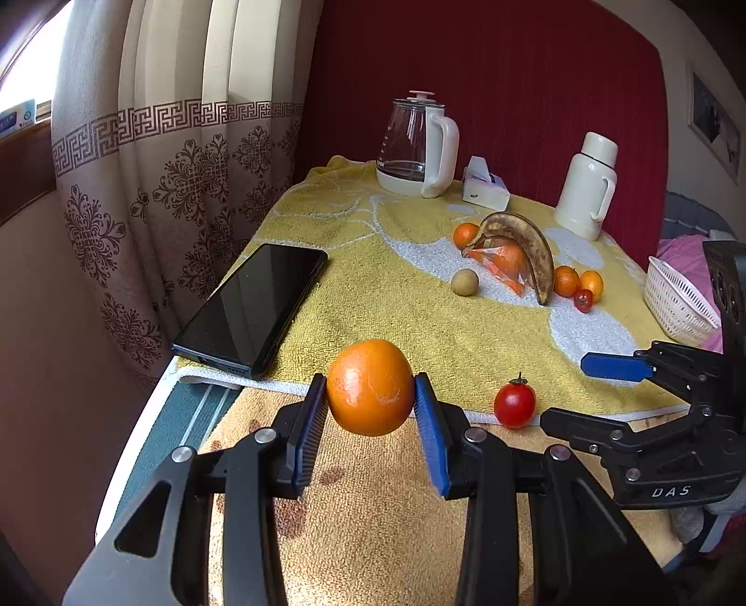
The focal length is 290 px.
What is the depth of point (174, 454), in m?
0.060
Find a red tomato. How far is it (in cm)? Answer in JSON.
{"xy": [516, 398], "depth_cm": 15.3}
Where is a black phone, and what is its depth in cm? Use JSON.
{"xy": [237, 333], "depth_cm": 18.4}
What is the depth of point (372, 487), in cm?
12.4
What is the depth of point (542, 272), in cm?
26.4
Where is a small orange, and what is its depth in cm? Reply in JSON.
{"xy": [369, 379], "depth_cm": 10.4}
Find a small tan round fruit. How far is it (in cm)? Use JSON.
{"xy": [465, 283], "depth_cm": 26.5}
